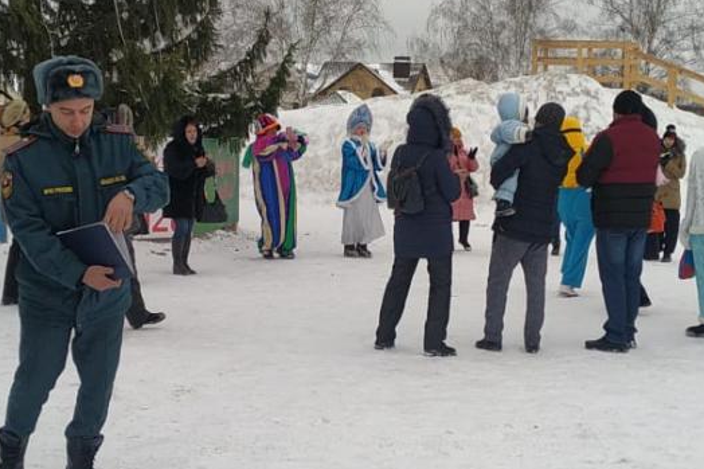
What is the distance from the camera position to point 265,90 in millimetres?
13694

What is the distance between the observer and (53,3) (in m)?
12.6

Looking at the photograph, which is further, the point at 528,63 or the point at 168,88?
the point at 528,63

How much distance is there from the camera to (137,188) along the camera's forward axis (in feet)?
13.0

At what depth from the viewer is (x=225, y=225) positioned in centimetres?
1619

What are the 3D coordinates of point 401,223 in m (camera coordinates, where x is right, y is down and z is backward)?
(0.36, -0.08, -7.47)

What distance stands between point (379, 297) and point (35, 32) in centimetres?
508

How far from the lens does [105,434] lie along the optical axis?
522 centimetres

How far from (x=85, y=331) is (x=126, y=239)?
2.54ft

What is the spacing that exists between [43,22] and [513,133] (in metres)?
6.58

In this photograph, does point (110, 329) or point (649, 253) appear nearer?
point (110, 329)

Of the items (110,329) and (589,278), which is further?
(589,278)

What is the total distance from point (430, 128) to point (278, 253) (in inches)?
254

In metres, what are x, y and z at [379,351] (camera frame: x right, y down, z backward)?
(0.20, 0.87, -7.54)

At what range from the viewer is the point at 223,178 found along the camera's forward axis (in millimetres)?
16590

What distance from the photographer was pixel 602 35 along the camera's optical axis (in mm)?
41447

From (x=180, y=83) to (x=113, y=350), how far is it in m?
8.53

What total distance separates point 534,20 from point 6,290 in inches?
1434

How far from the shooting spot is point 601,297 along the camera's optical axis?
10.4 m

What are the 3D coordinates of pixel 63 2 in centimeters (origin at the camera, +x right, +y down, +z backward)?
(-364, -293, -1270)

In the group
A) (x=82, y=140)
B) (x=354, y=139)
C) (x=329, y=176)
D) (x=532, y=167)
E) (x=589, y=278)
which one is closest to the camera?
(x=82, y=140)

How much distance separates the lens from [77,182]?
3916 mm

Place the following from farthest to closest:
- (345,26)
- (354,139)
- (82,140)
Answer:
(345,26) → (354,139) → (82,140)
